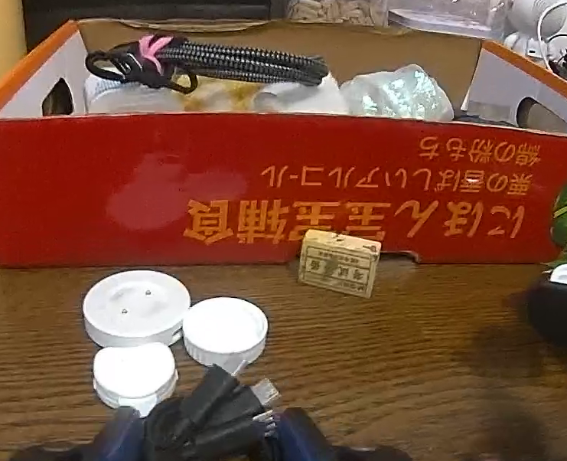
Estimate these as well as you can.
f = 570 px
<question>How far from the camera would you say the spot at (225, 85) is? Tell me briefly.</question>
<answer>Maybe 260 mm.</answer>
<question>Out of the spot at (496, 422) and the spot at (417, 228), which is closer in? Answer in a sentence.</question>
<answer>The spot at (496, 422) is closest.</answer>
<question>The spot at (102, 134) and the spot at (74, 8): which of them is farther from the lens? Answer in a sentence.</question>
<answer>The spot at (74, 8) is farther.</answer>
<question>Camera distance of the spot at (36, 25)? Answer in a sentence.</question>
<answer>I'd estimate 509 mm.</answer>
